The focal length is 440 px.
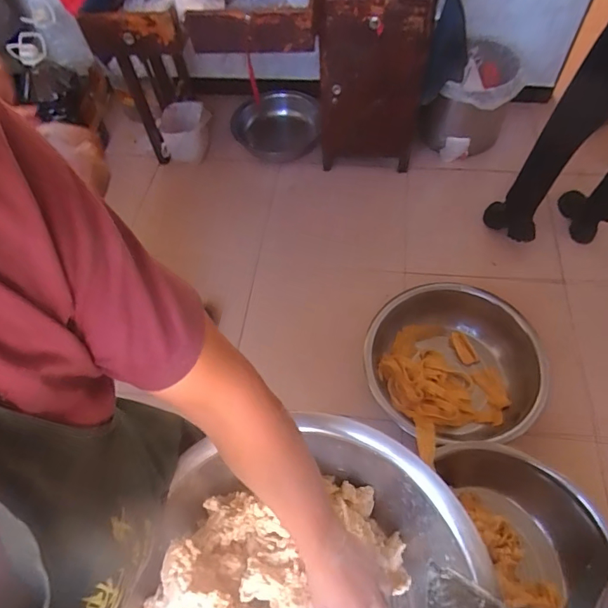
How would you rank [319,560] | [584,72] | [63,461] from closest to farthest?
[63,461] → [319,560] → [584,72]

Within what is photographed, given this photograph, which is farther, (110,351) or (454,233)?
(454,233)

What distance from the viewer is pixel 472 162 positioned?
189.2 cm

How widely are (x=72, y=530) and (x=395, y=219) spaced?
66.11 inches

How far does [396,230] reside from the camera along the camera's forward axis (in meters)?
1.784

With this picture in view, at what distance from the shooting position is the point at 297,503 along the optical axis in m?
0.450

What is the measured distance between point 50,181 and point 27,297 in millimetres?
67

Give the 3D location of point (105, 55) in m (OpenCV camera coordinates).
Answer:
(-0.697, -0.876, 1.578)

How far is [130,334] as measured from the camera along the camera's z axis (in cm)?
31.5

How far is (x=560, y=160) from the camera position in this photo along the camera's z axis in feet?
5.107

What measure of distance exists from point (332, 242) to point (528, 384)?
0.890 m

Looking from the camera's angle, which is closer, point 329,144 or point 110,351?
point 110,351

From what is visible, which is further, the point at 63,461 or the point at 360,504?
the point at 360,504

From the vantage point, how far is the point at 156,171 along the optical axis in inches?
82.20

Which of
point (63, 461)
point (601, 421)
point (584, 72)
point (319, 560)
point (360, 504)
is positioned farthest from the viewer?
point (601, 421)

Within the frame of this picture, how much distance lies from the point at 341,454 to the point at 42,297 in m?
0.481

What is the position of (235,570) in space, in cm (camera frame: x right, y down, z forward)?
(-8.8, 34.6, 57.7)

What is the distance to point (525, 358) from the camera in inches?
53.63

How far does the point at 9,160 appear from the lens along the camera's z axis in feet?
0.750

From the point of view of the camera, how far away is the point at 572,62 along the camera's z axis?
6.552ft

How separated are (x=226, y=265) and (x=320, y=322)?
501 millimetres

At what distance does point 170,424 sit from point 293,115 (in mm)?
1812

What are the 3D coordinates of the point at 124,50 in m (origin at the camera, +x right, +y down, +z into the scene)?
(-0.624, -0.881, 1.555)
